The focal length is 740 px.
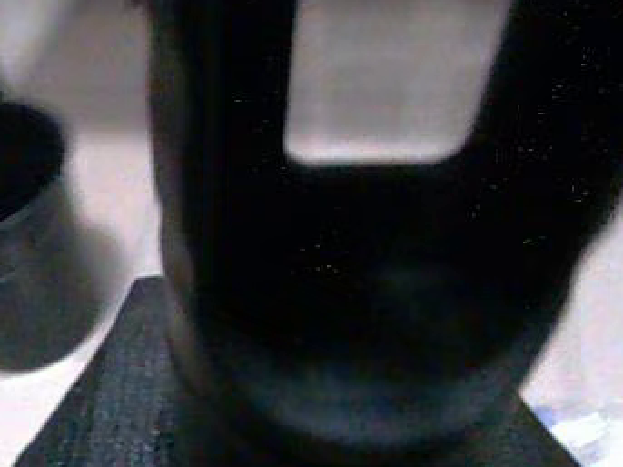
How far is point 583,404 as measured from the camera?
804mm

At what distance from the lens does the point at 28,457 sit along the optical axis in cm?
6.3

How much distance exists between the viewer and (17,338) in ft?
2.69

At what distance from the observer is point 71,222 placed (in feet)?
2.72

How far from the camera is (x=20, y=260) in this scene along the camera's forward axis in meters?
0.77

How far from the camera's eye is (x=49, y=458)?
6.1 cm

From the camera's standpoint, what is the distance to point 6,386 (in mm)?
843

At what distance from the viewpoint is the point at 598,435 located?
0.78 metres
